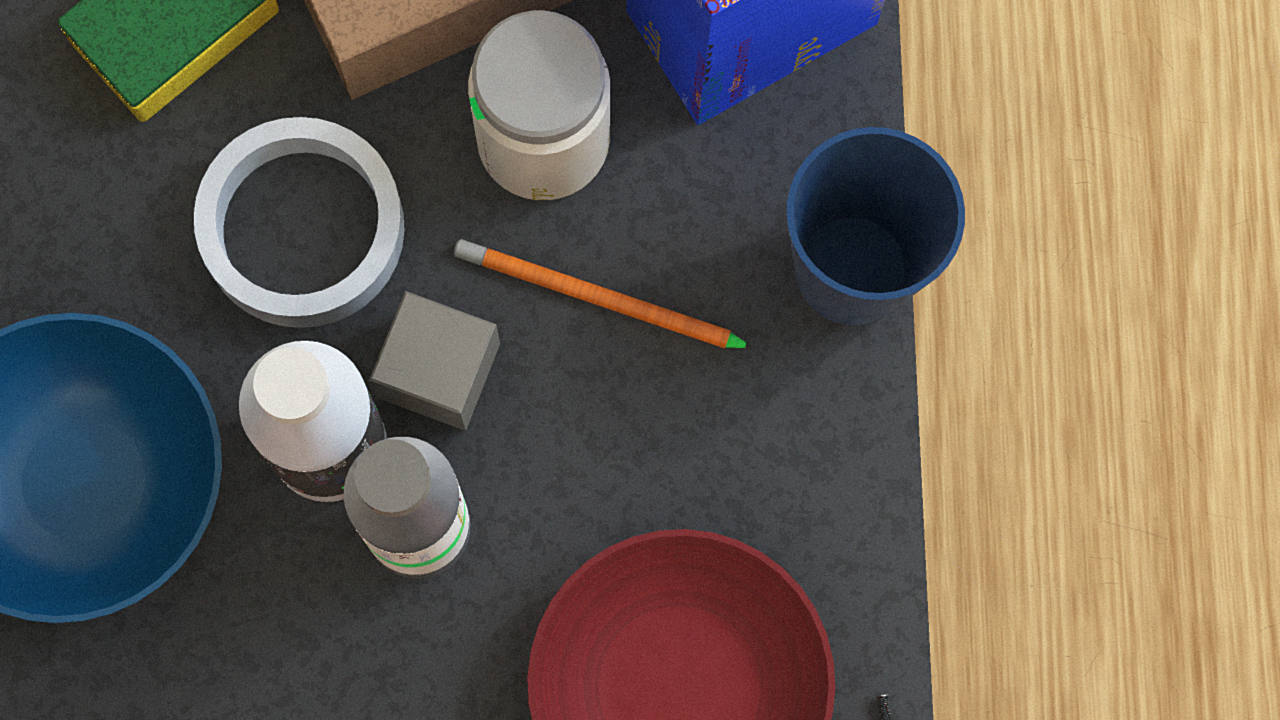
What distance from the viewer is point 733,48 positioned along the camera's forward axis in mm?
1080

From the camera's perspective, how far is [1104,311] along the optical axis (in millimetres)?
1911

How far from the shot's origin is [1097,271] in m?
1.918

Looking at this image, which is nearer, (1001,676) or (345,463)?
(345,463)

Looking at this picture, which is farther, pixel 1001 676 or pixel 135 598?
pixel 1001 676

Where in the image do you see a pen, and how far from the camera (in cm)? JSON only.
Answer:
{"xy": [597, 295], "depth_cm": 114.1}

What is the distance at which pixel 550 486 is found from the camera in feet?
3.708

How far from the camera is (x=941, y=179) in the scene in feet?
3.503

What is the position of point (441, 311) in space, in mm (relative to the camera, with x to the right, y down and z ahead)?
(-90, -22, 1101)

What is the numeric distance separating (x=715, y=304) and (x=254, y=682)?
0.910ft

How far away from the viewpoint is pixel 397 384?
109.4cm

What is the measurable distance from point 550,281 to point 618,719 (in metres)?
0.207

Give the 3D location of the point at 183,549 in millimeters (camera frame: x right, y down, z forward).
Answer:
(-204, 85, 1082)

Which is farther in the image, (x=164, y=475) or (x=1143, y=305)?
(x=1143, y=305)

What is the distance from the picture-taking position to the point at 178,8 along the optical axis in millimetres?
1145

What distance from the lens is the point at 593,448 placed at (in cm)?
113.4

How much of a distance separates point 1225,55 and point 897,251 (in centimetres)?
89.9

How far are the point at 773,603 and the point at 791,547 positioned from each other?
1.39 inches
